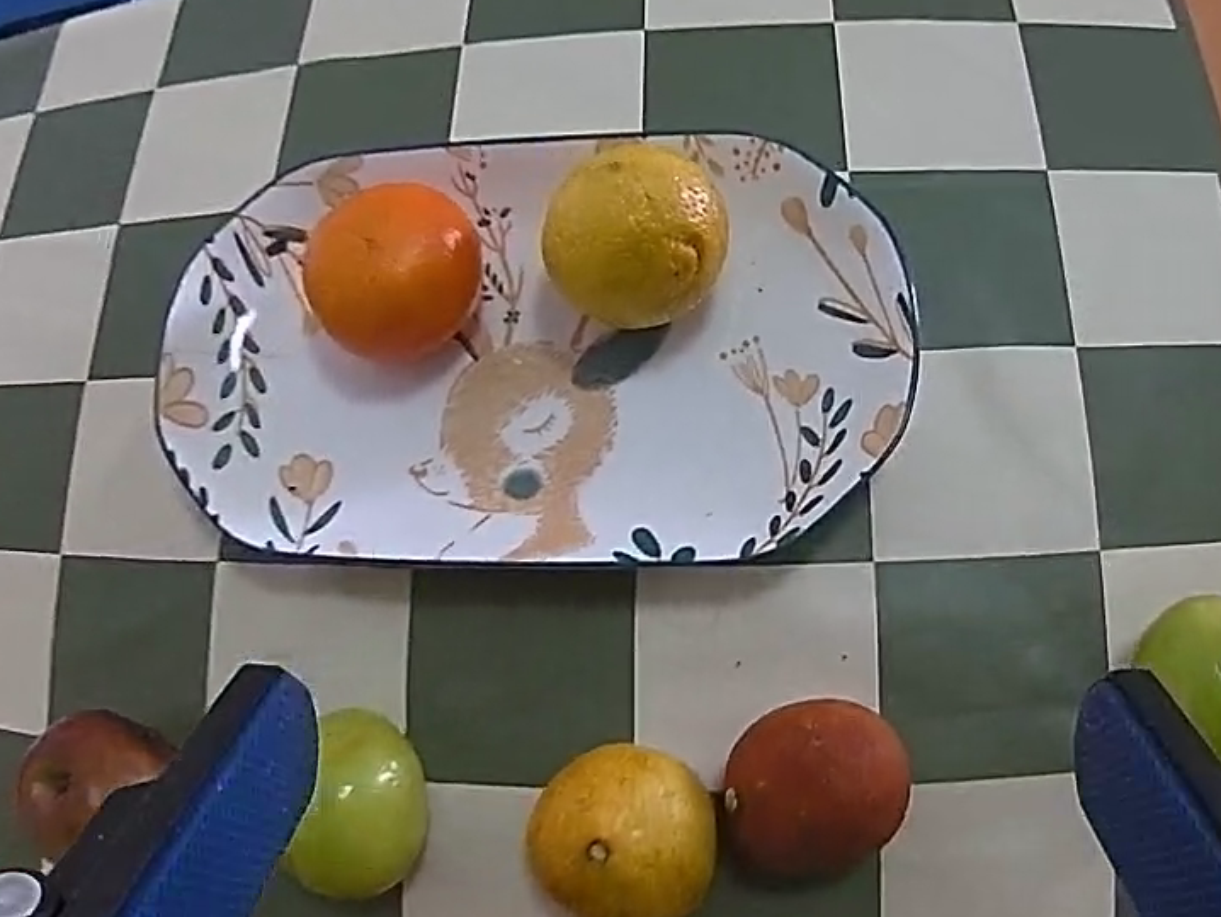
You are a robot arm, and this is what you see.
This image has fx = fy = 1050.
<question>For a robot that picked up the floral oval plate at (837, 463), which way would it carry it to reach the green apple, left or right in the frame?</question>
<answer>Left</answer>
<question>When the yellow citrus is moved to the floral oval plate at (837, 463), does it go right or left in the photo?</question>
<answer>Right</answer>
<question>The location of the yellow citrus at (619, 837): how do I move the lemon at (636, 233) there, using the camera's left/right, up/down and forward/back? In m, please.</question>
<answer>0.00m left, 0.17m down and 0.05m back</answer>
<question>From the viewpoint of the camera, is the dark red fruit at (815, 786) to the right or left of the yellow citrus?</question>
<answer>Right</answer>
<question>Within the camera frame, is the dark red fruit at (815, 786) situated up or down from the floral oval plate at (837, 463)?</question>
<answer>Down</answer>
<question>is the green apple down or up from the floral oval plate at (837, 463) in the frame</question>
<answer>Down</answer>
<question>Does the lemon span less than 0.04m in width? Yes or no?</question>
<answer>No</answer>
